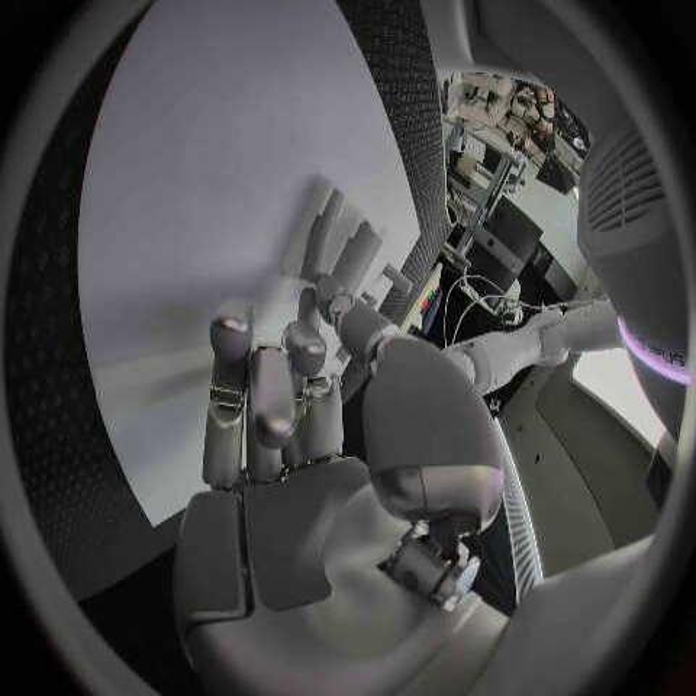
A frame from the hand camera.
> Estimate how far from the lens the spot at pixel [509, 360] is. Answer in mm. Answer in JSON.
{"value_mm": 353}
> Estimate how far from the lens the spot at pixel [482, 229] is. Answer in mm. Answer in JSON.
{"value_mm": 893}
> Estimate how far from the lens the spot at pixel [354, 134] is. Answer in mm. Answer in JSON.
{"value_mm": 100}
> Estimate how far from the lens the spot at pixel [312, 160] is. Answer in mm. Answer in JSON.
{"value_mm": 92}
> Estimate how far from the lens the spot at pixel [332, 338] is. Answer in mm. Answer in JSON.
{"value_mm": 253}
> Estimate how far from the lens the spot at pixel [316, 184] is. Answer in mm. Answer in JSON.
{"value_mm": 106}
